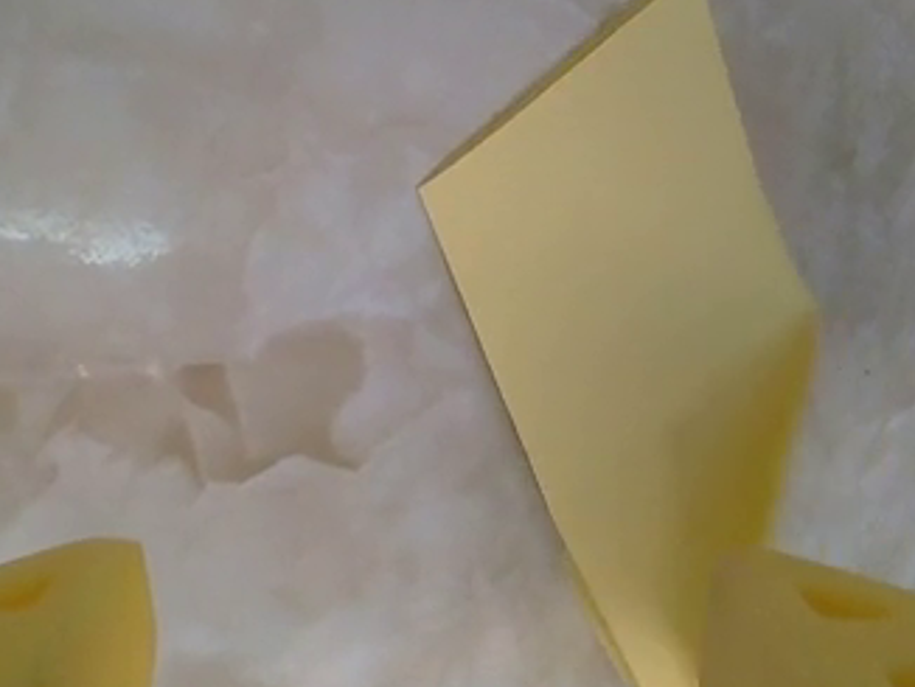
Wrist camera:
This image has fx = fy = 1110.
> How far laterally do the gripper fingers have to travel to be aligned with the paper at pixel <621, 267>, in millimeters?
Right 45 millimeters
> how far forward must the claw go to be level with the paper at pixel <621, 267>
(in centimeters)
15.5 centimeters
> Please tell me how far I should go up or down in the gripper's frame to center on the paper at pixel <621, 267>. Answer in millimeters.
Down 56 millimeters
